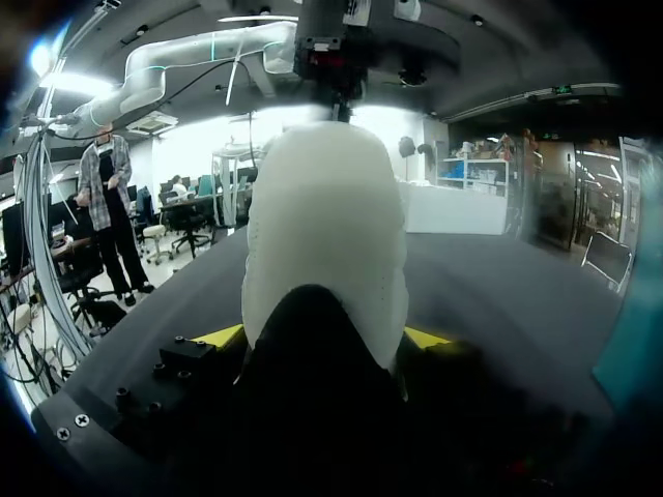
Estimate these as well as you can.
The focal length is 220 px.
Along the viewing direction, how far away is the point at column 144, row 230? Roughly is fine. Depth: 7 feet.
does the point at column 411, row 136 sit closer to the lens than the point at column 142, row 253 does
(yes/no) no
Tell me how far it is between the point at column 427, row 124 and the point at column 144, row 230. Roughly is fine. The distance is about 19 feet.
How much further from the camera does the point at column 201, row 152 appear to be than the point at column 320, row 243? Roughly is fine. The point at column 201, row 152 sits 12 feet further back.
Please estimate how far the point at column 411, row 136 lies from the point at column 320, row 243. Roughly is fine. The distance is about 18 feet.
